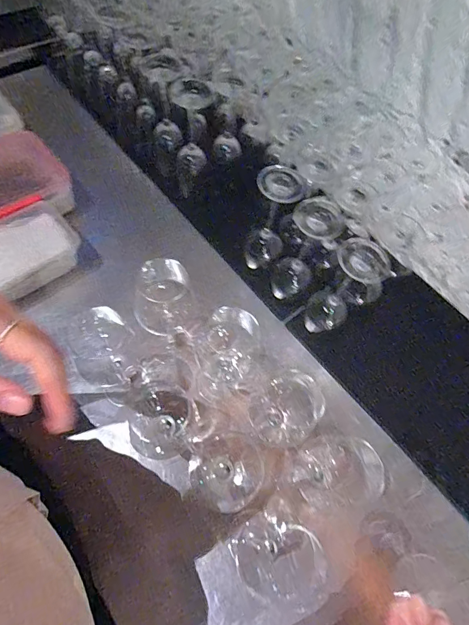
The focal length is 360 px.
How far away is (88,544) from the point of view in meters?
0.497

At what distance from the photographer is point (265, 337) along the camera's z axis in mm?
670

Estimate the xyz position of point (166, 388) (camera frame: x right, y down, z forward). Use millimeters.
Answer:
(-112, 125, 592)

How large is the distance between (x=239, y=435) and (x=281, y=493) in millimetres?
105

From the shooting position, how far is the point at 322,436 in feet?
1.891

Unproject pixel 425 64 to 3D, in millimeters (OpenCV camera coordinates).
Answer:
(303, -394, 568)

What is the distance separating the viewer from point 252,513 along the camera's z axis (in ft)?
1.718

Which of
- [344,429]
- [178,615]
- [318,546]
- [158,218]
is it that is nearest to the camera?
[178,615]

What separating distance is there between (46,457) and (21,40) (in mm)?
969

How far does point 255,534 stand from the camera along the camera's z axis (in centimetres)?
51.2

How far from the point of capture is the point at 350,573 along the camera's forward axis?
0.500 metres

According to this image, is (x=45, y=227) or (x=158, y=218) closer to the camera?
(x=45, y=227)

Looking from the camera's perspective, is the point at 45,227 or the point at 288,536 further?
the point at 45,227

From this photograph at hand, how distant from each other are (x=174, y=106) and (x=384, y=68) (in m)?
0.376

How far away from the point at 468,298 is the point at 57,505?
2.625ft

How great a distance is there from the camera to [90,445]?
1.758 feet

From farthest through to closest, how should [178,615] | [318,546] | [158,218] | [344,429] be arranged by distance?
[158,218]
[344,429]
[318,546]
[178,615]

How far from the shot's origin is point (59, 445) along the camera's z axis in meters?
0.527

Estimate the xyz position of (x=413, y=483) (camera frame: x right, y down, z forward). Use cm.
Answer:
(28.2, 27.0, 56.4)

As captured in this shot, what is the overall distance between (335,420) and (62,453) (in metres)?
0.422

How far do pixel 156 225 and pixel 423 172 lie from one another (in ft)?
1.679

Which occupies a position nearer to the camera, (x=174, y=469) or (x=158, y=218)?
(x=174, y=469)

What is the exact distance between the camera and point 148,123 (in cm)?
72.3
